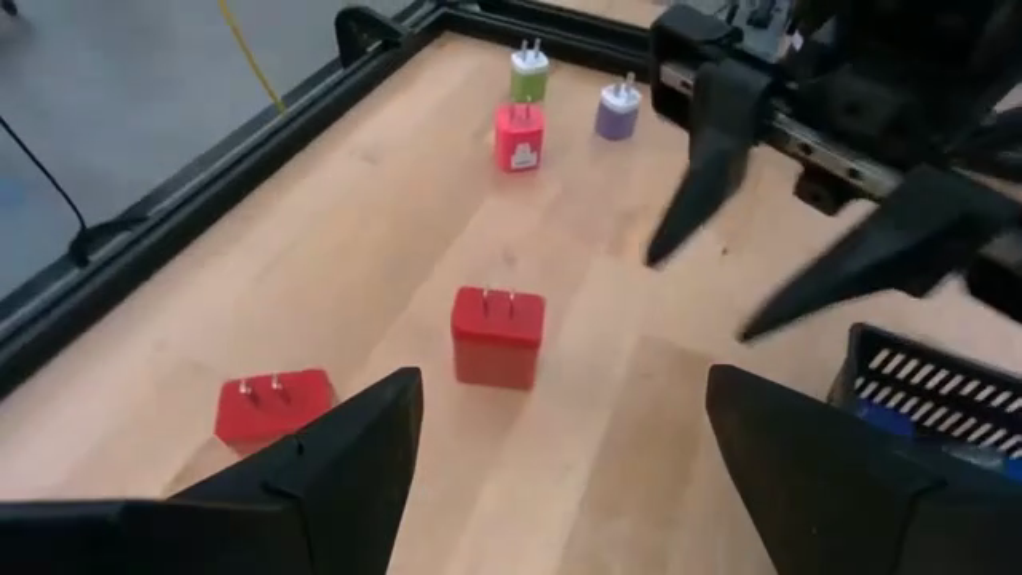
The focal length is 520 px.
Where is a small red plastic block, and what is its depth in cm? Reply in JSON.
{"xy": [495, 318], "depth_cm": 25.6}
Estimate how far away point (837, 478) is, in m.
0.070
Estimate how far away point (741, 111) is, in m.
0.197
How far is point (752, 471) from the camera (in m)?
0.090
